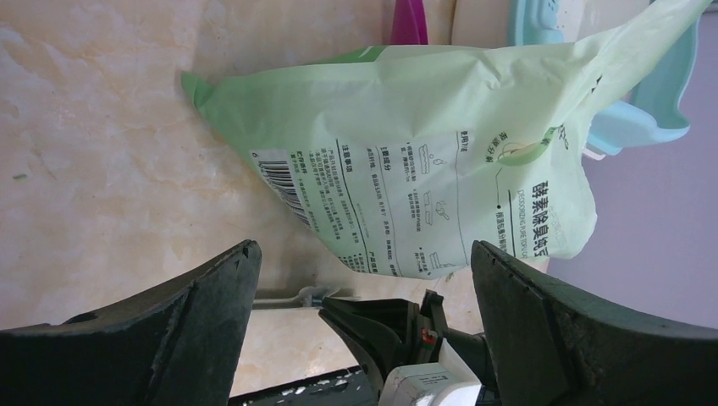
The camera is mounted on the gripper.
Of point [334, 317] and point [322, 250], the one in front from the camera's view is point [334, 317].
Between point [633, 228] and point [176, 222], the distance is 877mm.
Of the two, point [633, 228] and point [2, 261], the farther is point [633, 228].
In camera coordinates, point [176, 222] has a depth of 273mm.
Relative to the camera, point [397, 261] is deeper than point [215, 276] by 170mm.
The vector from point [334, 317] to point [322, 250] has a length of 76mm.
